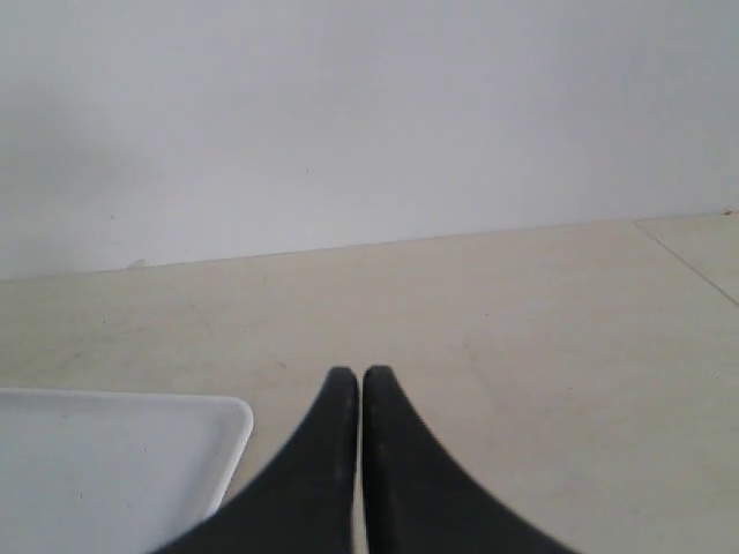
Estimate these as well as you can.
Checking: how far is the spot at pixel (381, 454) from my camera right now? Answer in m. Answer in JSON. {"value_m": 0.083}
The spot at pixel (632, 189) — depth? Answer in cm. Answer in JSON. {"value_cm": 64.6}
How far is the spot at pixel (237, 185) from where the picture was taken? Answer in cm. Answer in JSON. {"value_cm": 62.3}
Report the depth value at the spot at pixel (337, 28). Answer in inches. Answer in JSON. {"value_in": 21.2}
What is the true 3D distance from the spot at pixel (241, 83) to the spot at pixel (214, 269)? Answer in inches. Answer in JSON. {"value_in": 8.5}
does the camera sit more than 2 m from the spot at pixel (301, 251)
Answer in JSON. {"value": false}
